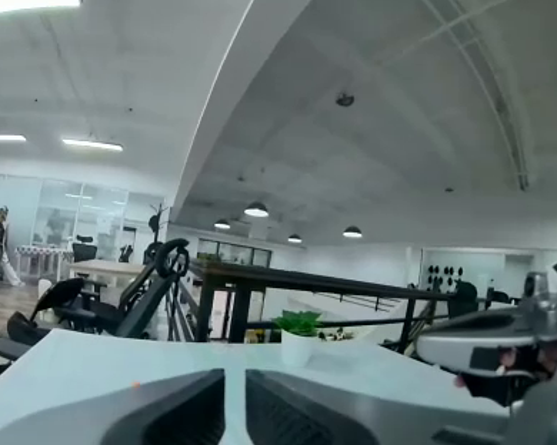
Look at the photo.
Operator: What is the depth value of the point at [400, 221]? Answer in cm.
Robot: 571 cm
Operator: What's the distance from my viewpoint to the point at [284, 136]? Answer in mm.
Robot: 3943 mm
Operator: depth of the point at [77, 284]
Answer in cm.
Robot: 91 cm
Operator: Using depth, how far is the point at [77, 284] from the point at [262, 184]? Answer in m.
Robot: 5.07 m
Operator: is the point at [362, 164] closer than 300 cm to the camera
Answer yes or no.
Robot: no
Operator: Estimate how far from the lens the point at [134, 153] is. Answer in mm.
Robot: 4298 mm
